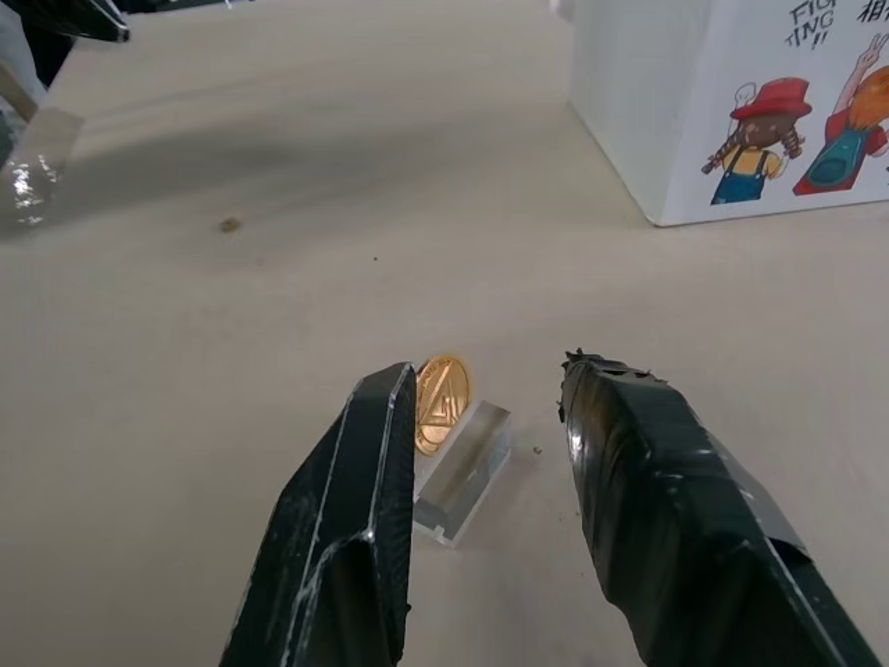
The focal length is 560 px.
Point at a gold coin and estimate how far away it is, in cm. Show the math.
Pixel: (442, 378)
Edges: (442, 444), (445, 356)
Span in the image = √((445 − 442)² + (444 − 356)²) = 88 px
Real span ≈ 2.1 cm
Distance = focal length × real span / span in the image = 560 × 2.1 / 88 = 13.4 cm
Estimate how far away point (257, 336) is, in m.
0.185
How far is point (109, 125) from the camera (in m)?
0.319
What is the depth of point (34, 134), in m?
0.318
